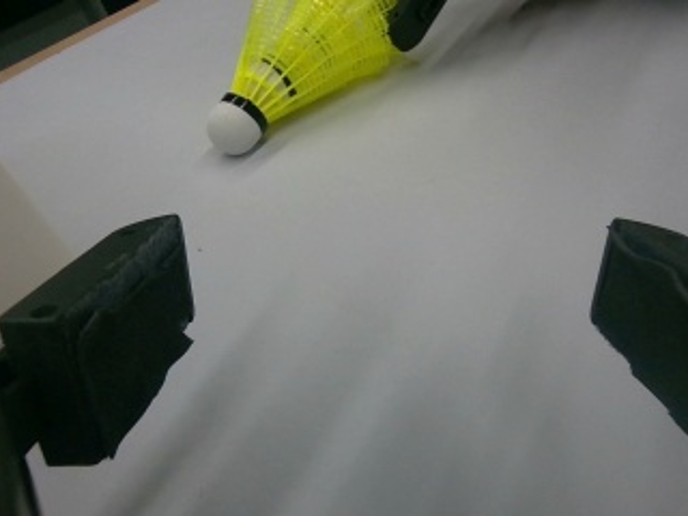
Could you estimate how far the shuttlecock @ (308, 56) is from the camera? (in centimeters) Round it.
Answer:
23
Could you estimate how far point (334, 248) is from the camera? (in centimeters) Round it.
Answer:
18
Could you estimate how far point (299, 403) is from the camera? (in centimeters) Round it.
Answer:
14
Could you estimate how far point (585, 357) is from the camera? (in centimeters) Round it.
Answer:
13
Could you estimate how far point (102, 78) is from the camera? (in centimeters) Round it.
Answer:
34
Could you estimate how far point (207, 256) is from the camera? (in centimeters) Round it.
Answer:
19
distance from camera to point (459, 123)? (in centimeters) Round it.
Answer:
23
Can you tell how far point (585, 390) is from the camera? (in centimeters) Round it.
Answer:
13
